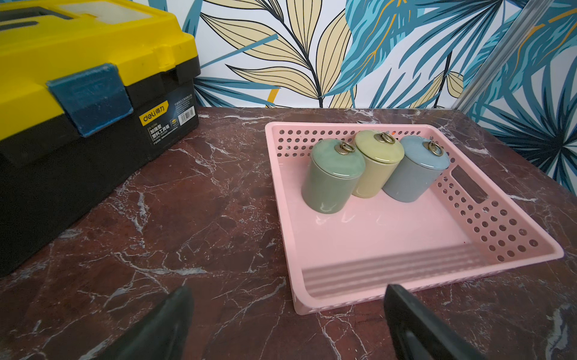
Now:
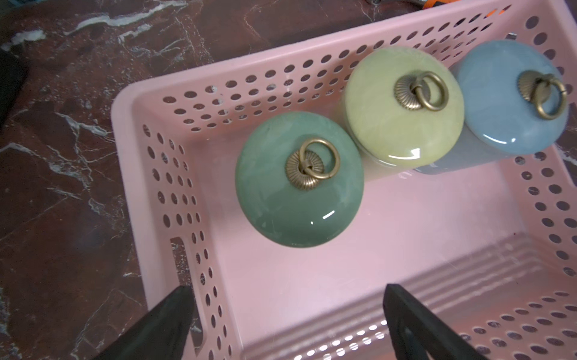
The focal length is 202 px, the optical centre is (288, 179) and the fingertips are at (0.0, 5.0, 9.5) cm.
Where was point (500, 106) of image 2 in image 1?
[418, 150]
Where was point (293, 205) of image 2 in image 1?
[338, 158]
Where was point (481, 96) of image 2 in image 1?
[409, 147]
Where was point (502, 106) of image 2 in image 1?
[419, 150]
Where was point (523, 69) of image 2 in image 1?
[423, 141]
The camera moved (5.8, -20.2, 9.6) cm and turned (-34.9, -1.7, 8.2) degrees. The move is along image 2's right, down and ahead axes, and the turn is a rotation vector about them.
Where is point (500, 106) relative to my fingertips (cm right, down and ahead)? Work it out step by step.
Same point in image 1: (418, 150)
Lens distortion: small
Without the rotation = (418, 150) rotated by (34.9, 1.7, -8.2) degrees = (463, -45)
Parallax in y = -45 - 106 = -151 px
Pixels from centre = -45 - 179 = -224 px
Depth = (focal length * move down - pixels from centre * move ahead) / parallax = (202 * (-20.2) - (-224) * 9.6) / (-151) = (-4080.4 - (-2150.4)) / (-151) = -1930 / (-151) = 12.8 cm
Right of the camera ~ 13.5 cm
Down from the camera ~ -4.4 cm
Offset = (right, down, depth) - fingertips = (13.5, -4.4, 12.8) - (0.0, 5.0, 9.5) = (13.5, -9.4, 3.3) cm
Between the fingers? no
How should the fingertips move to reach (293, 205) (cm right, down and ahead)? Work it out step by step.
Same point in image 1: (338, 158)
Lens distortion: small
Without the rotation = (338, 158) rotated by (34.9, 1.7, -8.2) degrees = (347, -8)
Parallax in y = -8 - 205 = -213 px
Pixels from centre = -8 - 179 = -187 px
Depth = (focal length * move down - pixels from centre * move ahead) / parallax = (202 * (-20.2) - (-187) * 9.6) / (-213) = (-4080.4 - (-1795.2)) / (-213) = -2285.2 / (-213) = 10.7 cm
Right of the camera = (x - centre x) * depth / focal length = (293 - 288) * 10.7 / 202 = 0.3 cm
Down from the camera = (y - centre y) * depth / focal length = (205 - 179) * 10.7 / 202 = 1.4 cm
Offset = (right, down, depth) - fingertips = (0.3, 1.4, 10.7) - (0.0, 5.0, 9.5) = (0.3, -3.6, 1.2) cm
Between the fingers? no
